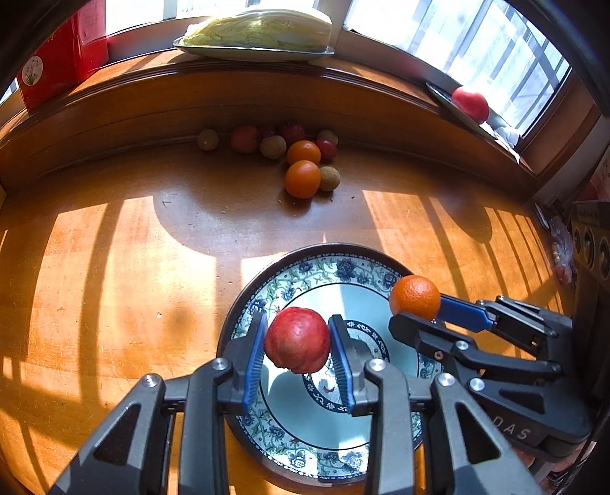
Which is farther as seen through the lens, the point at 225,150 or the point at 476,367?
the point at 225,150

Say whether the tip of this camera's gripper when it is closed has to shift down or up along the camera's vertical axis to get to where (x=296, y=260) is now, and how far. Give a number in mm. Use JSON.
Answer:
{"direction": "up", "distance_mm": 34}

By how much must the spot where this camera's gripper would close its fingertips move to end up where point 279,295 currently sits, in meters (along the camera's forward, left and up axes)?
(0.027, 0.011, 0.010)

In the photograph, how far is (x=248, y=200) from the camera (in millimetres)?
201

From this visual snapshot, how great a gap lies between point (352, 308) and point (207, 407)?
5.21 inches

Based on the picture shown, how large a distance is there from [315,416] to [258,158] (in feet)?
0.786

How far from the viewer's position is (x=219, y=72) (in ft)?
0.534

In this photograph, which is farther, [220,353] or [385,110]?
[385,110]

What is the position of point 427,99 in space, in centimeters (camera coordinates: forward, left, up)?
(23.4, -18.9, 22.9)

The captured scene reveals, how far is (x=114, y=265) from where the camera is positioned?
14.8 centimetres

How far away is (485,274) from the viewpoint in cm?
23.3

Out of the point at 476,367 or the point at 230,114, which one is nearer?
the point at 476,367

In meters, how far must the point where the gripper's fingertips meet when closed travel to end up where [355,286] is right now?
0.068

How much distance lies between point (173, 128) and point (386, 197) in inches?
9.98

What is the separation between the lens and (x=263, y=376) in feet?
0.442

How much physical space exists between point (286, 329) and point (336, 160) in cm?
21.9

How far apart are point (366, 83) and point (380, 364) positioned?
0.276 m

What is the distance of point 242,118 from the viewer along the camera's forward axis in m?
0.220

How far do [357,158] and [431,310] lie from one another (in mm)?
214

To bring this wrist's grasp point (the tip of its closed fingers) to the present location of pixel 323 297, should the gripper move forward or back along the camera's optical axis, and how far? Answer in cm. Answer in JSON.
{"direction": "forward", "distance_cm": 3.7}

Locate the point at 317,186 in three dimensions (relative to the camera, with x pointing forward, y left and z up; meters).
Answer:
(0.198, -0.019, 0.065)

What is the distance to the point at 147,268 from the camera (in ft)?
0.507

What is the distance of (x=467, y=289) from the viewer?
212mm

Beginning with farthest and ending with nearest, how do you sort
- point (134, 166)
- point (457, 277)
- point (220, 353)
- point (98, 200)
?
point (457, 277)
point (134, 166)
point (98, 200)
point (220, 353)

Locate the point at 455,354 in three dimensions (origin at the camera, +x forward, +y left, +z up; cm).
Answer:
(8.7, -7.8, -4.6)

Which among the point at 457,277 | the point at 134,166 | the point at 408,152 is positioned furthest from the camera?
the point at 408,152

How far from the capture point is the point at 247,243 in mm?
182
